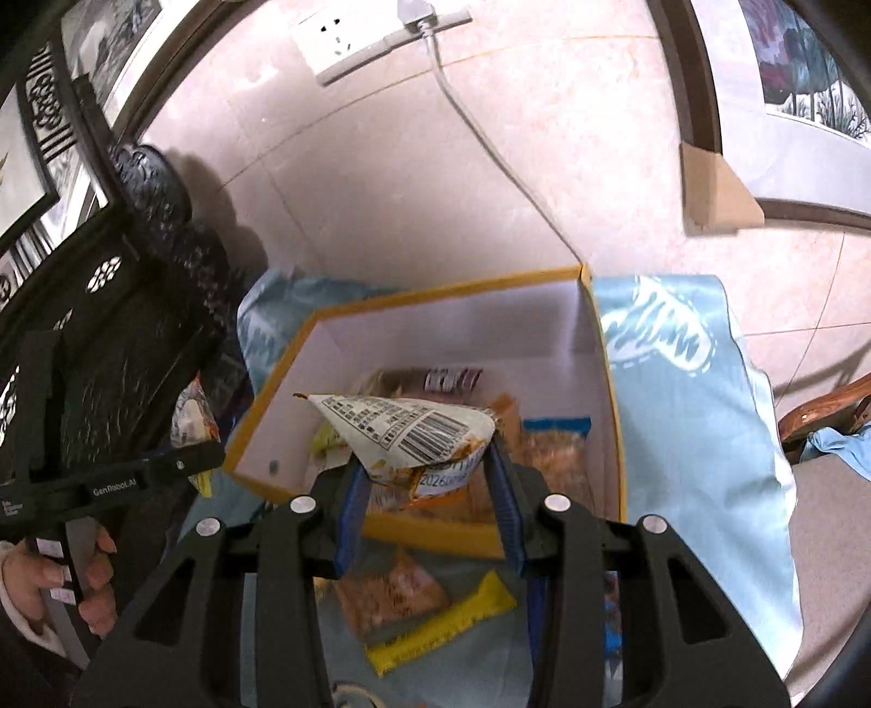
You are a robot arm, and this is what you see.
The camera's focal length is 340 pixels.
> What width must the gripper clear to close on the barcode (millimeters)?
14 millimetres.
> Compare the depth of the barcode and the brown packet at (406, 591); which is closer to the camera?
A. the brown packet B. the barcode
B. the barcode
